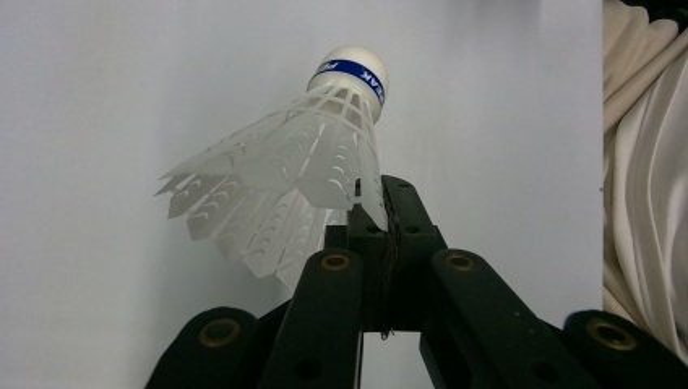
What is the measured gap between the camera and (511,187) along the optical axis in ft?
0.78

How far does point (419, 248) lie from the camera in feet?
0.27

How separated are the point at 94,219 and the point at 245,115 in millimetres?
121

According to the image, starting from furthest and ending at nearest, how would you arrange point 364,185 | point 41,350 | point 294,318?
point 41,350 > point 364,185 > point 294,318

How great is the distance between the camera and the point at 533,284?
0.23 m

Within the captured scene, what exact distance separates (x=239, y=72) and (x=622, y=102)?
31.3 cm

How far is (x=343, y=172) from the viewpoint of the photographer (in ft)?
0.31

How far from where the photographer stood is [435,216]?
235 millimetres

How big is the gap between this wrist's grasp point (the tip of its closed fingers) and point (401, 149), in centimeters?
13.5

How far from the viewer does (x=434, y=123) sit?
9.51 inches

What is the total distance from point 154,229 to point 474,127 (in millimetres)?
226

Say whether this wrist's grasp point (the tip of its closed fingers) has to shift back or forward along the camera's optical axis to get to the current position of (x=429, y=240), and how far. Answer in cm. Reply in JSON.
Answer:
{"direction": "back", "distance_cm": 3.1}

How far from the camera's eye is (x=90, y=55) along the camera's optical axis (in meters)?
0.24

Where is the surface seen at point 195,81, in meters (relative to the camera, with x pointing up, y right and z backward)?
(0.079, -0.103, -0.243)

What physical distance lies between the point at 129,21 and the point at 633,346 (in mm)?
313

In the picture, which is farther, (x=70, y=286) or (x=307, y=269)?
(x=70, y=286)

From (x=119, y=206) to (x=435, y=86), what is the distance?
0.23 metres

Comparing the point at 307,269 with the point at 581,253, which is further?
the point at 581,253

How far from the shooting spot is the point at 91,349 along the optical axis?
0.22 meters

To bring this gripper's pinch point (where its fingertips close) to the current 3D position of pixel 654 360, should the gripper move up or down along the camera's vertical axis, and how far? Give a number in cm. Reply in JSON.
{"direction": "down", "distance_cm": 1.7}

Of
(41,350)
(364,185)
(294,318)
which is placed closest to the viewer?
(294,318)

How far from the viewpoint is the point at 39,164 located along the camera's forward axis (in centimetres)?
23.5

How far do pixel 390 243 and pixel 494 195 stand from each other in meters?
0.18

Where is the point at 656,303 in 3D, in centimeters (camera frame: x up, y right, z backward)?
(-8.2, 23.5, -26.3)

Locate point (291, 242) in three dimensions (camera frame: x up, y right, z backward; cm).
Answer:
(-1.7, -1.9, -12.7)

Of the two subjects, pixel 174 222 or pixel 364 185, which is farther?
pixel 174 222

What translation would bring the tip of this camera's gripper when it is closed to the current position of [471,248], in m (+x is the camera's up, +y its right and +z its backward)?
(-0.028, 0.075, -0.120)
